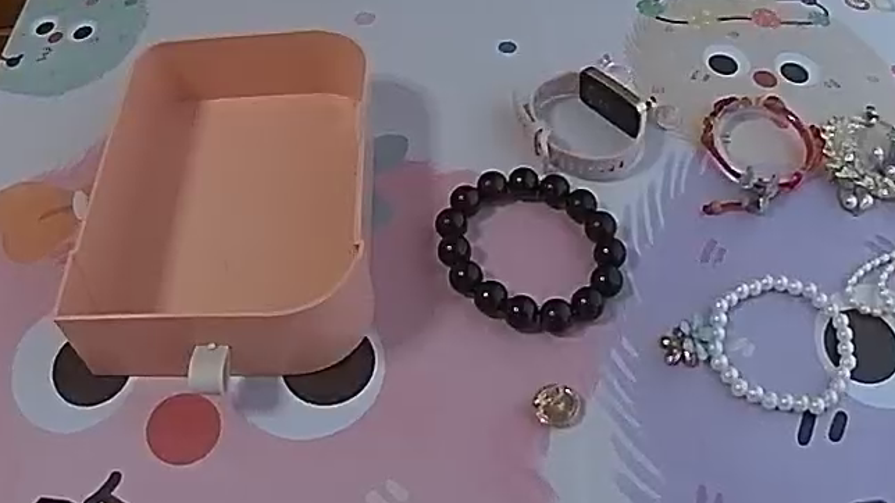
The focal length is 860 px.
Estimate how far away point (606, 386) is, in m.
0.365
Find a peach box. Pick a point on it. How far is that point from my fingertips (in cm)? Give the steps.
Where the fingertips would meet: at (464, 464), depth ≈ 13.1 cm
Peach box: at (220, 257), depth ≈ 40.5 cm
Forward = object depth − fingertip depth = 40.5 − 13.1 = 27.4 cm
Right of the fingertips ≈ -11.9 cm
Down from the fingertips ≈ -2.7 cm
Straight-line distance = √(forward² + right² + down²) = √(27.4² + (-11.9)² + (-2.7)²) = 30.0 cm
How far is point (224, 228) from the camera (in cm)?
41.6
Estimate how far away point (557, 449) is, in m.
0.348
